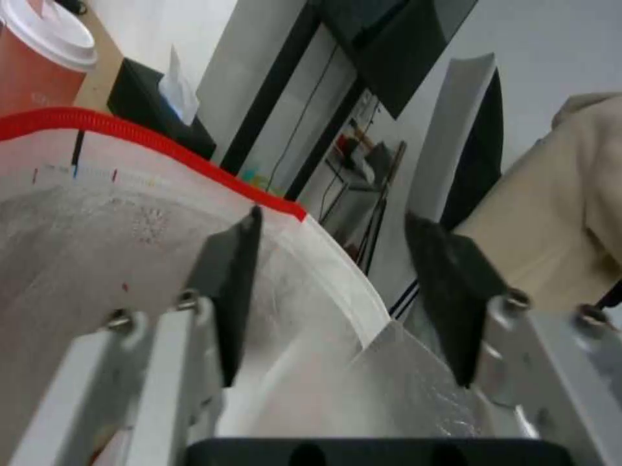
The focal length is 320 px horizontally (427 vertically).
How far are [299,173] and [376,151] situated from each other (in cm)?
109.8

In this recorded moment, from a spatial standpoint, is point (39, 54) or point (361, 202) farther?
point (361, 202)

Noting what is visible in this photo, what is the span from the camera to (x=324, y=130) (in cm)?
136.4

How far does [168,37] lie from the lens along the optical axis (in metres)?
0.84

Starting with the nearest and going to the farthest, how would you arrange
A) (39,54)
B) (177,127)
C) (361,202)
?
(39,54), (177,127), (361,202)

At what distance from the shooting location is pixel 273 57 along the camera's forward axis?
0.92 metres

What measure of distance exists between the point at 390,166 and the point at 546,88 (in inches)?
43.37

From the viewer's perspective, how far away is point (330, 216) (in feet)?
6.27

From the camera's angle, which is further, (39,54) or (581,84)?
(581,84)

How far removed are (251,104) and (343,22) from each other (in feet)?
1.19

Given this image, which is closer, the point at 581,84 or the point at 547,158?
the point at 547,158

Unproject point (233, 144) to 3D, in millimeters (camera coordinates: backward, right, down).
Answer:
(-915, -226, -190)

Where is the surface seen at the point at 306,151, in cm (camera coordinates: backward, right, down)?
(-139.2, -2.0, -26.8)

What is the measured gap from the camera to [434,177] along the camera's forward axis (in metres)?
1.55

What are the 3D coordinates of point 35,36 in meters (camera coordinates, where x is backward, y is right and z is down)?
(-0.340, -0.299, -0.159)

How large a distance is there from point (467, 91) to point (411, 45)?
477 millimetres

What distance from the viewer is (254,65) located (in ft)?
2.94

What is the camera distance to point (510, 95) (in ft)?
7.27

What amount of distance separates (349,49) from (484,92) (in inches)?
31.25

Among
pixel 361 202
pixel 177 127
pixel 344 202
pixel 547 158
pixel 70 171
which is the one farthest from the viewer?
pixel 361 202

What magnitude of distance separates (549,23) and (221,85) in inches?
92.90

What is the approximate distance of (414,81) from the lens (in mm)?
1300

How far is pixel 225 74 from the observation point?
0.85 m
